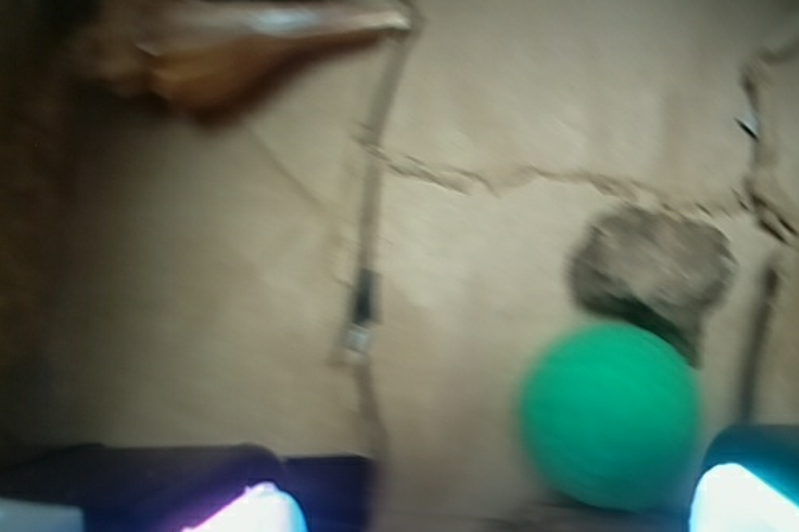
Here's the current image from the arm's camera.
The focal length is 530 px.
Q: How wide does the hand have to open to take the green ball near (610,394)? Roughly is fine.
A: 4 cm
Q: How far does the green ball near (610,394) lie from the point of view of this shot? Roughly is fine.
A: 11 cm
